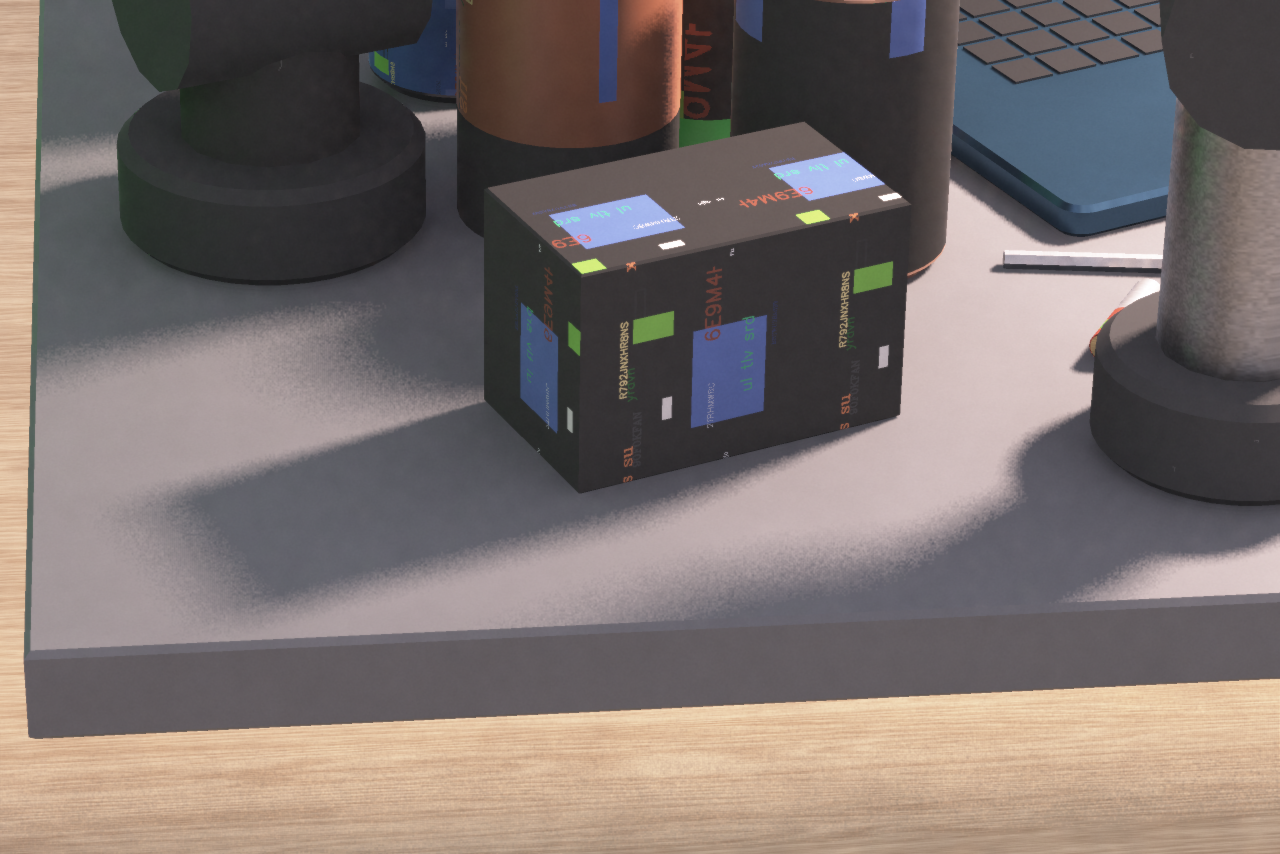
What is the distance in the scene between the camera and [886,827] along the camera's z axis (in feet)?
8.438

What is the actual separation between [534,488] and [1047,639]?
165 millimetres

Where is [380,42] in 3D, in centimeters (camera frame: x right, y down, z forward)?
(-8.6, -12.7, 138.8)

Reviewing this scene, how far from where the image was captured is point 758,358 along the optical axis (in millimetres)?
1282

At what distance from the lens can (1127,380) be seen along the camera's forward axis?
1.274 metres

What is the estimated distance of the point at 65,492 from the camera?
49.96 inches

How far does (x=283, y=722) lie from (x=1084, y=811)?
144.0 cm

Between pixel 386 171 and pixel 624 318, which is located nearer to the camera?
pixel 624 318

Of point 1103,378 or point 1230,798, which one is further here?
point 1230,798

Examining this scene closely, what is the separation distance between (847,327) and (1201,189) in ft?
0.392

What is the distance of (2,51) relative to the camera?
3564mm

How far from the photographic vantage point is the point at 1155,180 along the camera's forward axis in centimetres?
144.5

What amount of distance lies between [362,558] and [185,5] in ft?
0.690

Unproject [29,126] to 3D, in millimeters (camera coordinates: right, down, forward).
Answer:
(-500, -246, 3434)

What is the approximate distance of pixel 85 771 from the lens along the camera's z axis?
8.565 feet

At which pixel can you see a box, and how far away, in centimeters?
(694, 304), 126.1 centimeters

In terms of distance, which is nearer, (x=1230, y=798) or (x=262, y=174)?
(x=262, y=174)

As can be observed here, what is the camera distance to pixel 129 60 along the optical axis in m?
1.548
